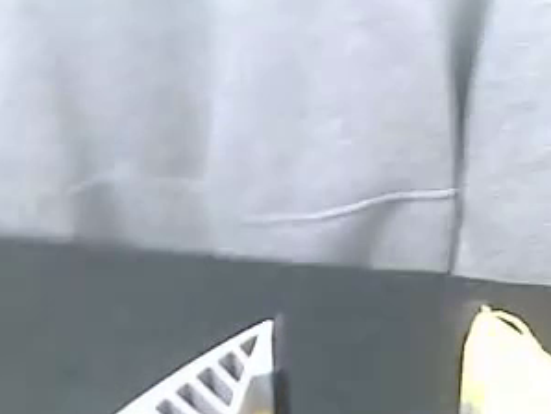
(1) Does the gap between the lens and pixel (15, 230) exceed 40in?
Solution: No.
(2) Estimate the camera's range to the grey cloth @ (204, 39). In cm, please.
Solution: 52.4
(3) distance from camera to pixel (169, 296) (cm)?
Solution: 48.0
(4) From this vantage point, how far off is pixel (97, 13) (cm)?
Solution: 52.5
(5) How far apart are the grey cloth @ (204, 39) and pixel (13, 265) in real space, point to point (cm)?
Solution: 17.8
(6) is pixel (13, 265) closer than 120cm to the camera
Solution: Yes.
